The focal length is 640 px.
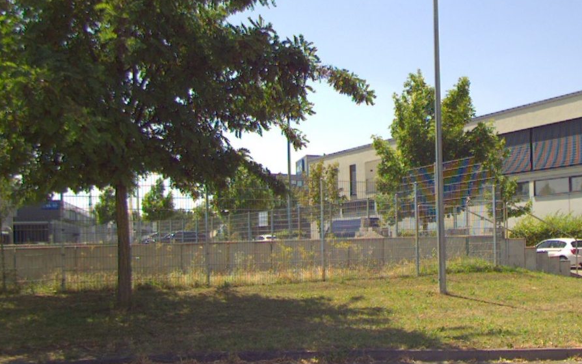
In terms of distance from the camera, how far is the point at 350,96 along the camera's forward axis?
1023cm

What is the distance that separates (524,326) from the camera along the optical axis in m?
8.28

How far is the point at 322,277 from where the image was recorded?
13.0 m

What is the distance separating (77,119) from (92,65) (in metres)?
1.19

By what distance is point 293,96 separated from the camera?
10.5 metres

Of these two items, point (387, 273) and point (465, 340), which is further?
point (387, 273)

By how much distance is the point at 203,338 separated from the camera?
764 cm

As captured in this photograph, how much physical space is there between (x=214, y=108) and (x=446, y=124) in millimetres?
10601

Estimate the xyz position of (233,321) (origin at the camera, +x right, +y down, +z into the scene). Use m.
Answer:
(-0.78, 1.83, 8.77)

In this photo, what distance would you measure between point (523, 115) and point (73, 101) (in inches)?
1424

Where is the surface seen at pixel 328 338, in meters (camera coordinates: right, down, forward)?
(0.45, 1.82, 7.60)

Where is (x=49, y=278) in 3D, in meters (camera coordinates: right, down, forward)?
(-4.06, 1.59, 11.31)

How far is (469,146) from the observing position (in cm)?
2092

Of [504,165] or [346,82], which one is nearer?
[346,82]

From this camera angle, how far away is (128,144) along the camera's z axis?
968 cm

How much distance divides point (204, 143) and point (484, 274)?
7629mm

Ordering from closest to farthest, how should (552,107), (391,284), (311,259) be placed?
(391,284) < (311,259) < (552,107)

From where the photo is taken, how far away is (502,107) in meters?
40.5

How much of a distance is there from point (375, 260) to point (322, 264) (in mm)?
1474

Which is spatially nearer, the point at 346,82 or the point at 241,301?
the point at 346,82

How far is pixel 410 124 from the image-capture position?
20.1 metres

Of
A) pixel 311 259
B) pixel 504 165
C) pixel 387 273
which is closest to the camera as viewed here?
pixel 387 273

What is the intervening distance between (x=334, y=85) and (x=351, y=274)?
473 cm
